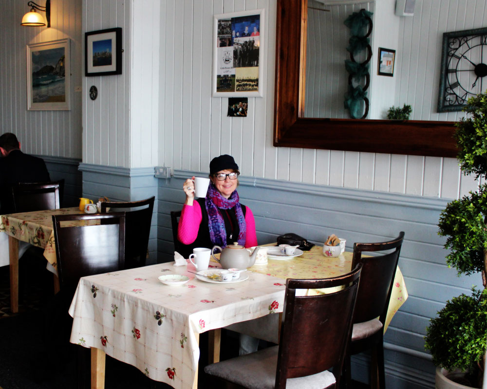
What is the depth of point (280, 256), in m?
2.773
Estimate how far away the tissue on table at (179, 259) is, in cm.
246.1
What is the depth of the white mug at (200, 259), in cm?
234.2
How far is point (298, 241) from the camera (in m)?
2.980
